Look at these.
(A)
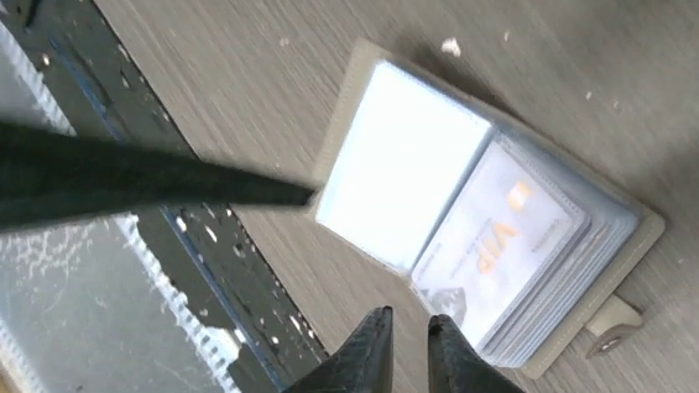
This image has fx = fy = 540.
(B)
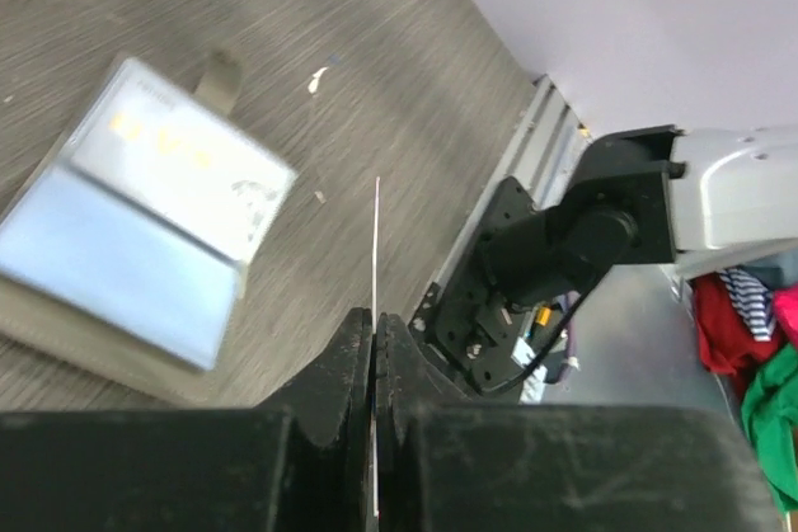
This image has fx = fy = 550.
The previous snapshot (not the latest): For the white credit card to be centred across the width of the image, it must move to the left.
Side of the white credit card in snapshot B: left.
